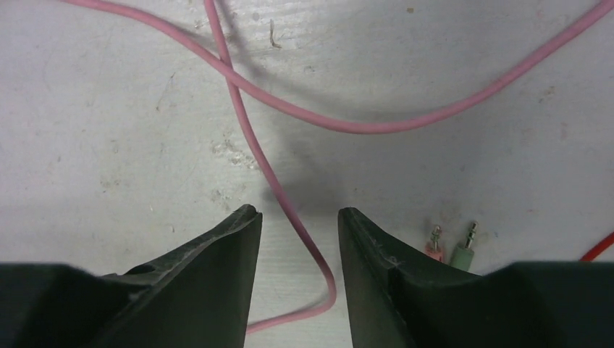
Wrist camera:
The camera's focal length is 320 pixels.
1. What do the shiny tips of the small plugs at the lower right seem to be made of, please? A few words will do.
They seem to be metal.
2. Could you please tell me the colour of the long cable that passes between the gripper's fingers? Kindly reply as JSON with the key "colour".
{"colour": "pink"}
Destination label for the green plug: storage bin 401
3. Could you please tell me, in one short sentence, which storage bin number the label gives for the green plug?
The label gives storage bin 401.
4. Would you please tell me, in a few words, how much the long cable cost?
Can't tell from the photo.
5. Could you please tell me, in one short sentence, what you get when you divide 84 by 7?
Dividing 84 by 7 gives 12.
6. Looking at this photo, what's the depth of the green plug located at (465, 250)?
Approximately 15.2 cm.
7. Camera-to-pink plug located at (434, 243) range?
Approximately 15.5 cm.
